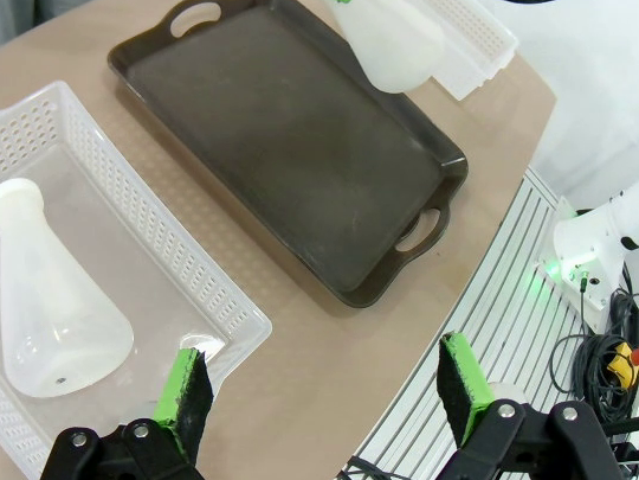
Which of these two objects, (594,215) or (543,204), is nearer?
(594,215)

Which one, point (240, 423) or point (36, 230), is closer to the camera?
point (36, 230)

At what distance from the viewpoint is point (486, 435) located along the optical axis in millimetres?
84

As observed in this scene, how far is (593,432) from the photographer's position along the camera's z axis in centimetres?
8.1

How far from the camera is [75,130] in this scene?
33.6 cm

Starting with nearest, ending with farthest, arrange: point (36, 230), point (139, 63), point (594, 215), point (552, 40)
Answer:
1. point (36, 230)
2. point (139, 63)
3. point (594, 215)
4. point (552, 40)

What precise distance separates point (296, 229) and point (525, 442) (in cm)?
35.5

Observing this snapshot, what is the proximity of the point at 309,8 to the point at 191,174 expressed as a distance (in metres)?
0.347

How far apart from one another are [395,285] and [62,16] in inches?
20.61

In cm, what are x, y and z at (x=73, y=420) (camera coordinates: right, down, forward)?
(-20.1, 15.0, 29.1)

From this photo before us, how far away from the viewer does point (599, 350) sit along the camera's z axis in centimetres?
72.5

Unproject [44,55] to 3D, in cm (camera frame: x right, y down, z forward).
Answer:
(-31.7, -21.3, 39.1)

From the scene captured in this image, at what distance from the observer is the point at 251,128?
1.491 feet

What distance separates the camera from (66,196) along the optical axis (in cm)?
35.3

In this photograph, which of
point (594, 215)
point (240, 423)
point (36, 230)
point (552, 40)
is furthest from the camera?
point (552, 40)

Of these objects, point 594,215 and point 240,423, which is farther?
point 594,215

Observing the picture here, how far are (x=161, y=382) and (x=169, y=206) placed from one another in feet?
0.536

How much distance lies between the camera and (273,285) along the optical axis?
1.328ft

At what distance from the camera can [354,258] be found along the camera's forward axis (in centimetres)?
44.5

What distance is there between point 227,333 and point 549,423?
1.022 feet

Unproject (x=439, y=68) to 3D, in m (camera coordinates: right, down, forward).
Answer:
(0.187, -0.263, 0.609)

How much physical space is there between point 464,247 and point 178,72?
1.325ft

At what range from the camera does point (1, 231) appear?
0.272 m
